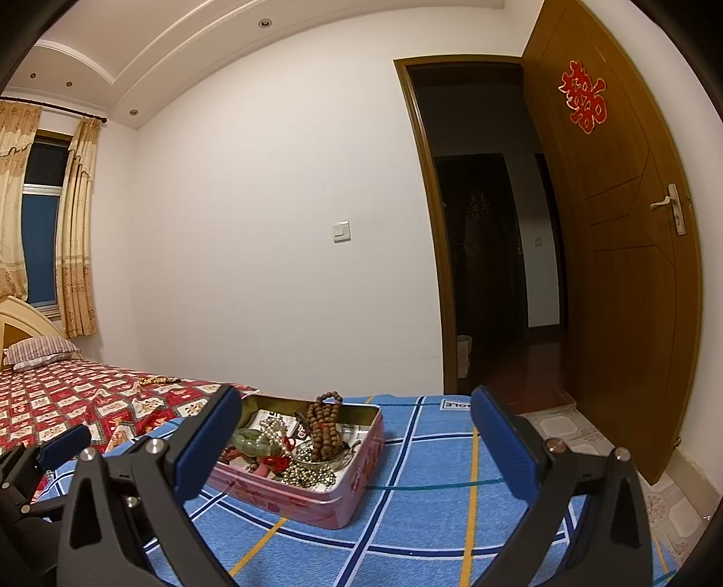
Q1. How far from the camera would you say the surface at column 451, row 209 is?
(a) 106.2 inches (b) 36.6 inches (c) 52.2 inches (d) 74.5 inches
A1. (a) 106.2 inches

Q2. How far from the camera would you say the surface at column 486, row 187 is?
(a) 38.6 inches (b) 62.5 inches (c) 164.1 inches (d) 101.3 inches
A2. (d) 101.3 inches

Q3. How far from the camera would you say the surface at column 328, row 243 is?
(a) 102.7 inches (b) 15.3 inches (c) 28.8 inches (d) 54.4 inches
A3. (d) 54.4 inches

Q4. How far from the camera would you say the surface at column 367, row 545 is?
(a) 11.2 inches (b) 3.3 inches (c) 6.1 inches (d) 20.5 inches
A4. (c) 6.1 inches

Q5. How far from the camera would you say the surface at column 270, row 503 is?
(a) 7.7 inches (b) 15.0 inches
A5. (a) 7.7 inches

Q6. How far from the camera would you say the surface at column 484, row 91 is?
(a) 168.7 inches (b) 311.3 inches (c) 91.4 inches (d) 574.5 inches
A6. (c) 91.4 inches

